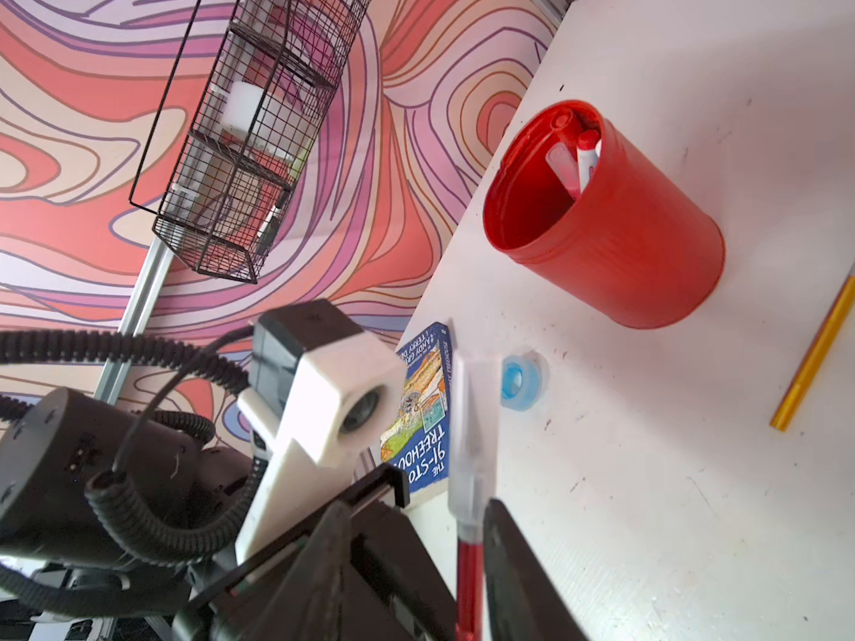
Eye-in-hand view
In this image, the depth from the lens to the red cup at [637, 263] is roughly 26.4 centimeters.
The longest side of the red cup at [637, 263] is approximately 18.4 centimeters.
